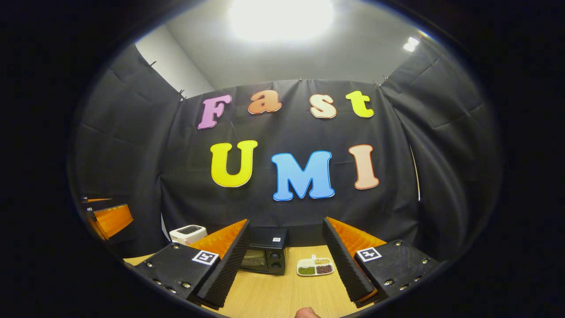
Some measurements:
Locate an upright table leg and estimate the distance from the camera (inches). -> I can't tell, because I don't see any upright table leg.
depth of the point at (x=322, y=181) -> That's 28.8 inches.
Can you see the food tray? Write 1 for yes and 0 for no. -> 1
